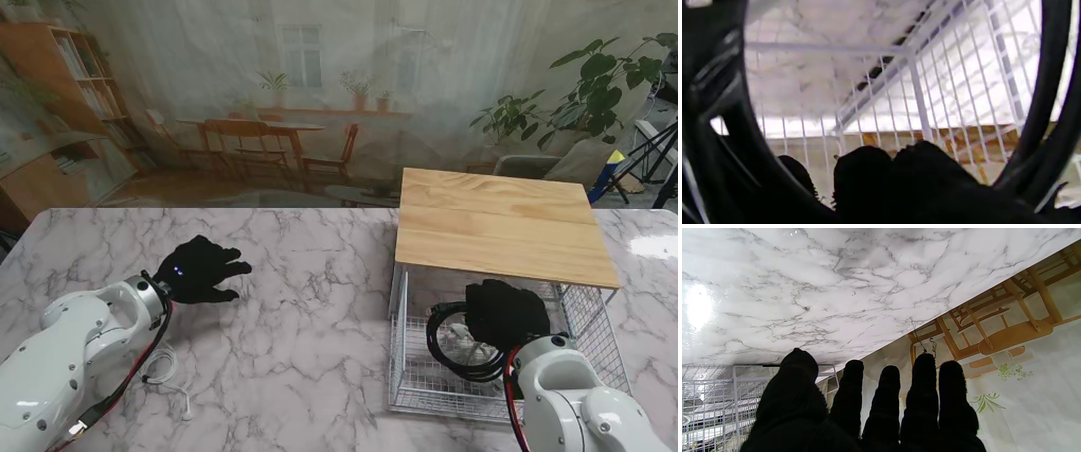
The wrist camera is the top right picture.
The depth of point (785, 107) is 17.3 inches.
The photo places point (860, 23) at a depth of 12.6 inches.
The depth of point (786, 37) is 12.5 inches.
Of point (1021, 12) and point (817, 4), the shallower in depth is point (817, 4).
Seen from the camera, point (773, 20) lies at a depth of 11.5 inches.
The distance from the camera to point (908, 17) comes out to 12.8 inches.
